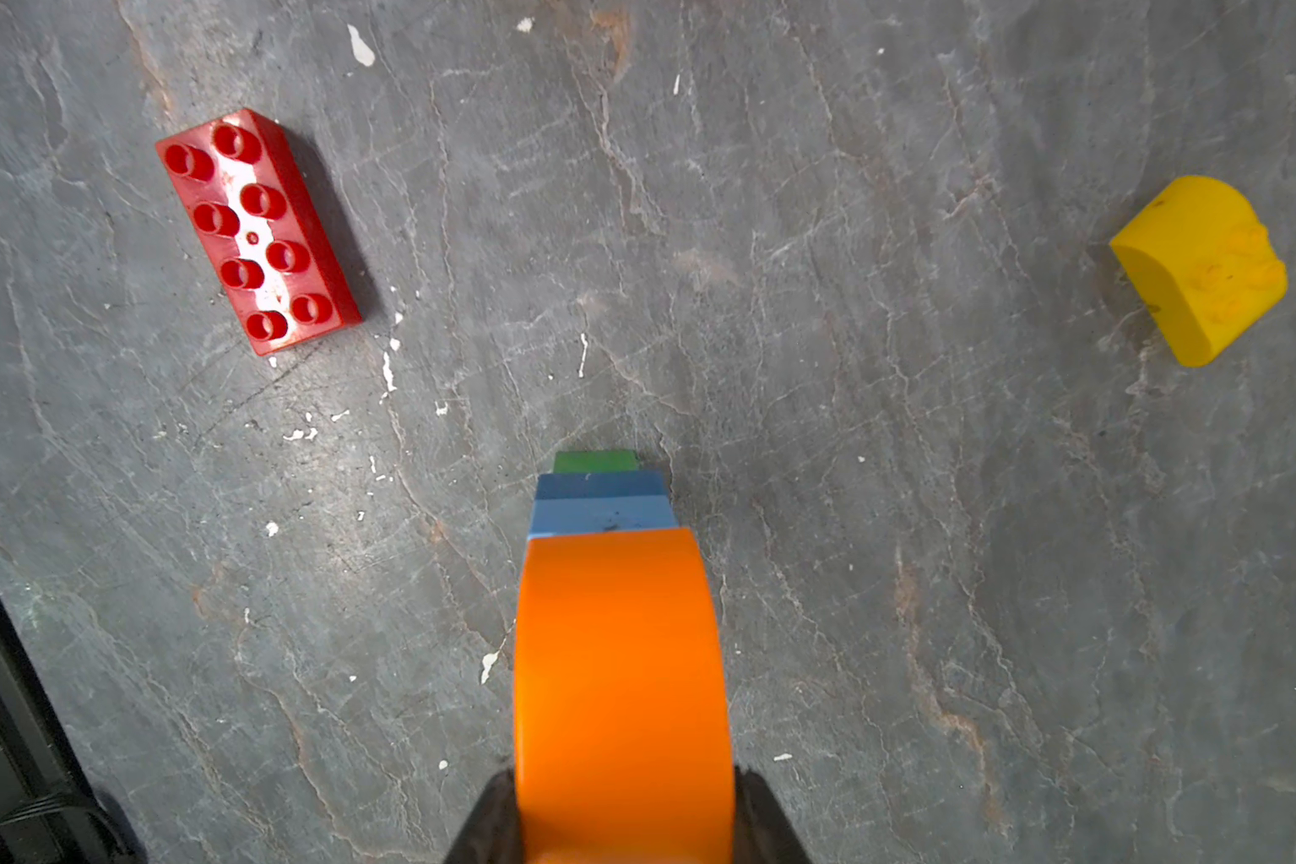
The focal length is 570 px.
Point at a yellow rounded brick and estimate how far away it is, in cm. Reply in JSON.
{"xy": [1196, 254], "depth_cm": 20.5}
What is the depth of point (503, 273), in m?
0.207
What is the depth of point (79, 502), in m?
0.220
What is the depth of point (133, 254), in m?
0.196
